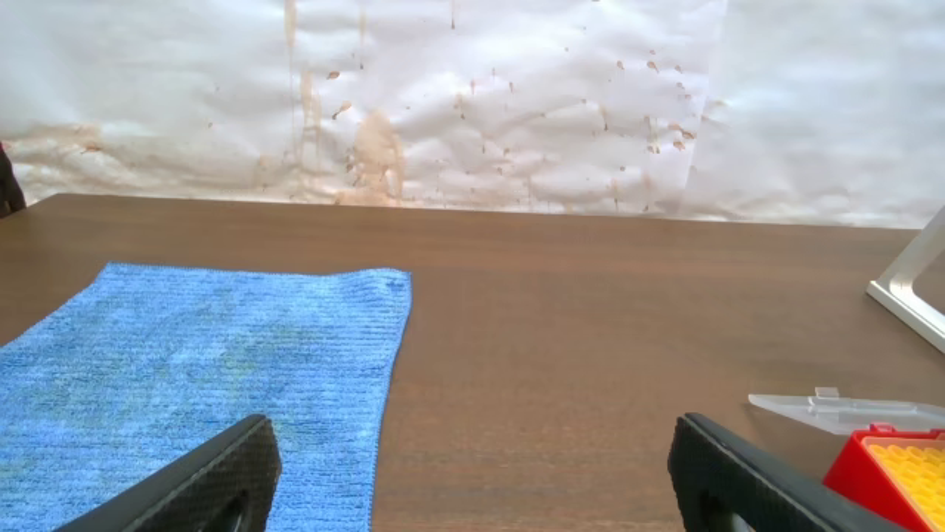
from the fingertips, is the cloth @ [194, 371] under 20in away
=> Yes
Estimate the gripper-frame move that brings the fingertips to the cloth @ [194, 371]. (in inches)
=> 8.2in left, 5.8in down, 7.6in forward
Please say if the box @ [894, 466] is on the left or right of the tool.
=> Right
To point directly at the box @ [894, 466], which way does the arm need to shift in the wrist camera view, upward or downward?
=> Down
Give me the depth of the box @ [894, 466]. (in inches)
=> Around 9.1in
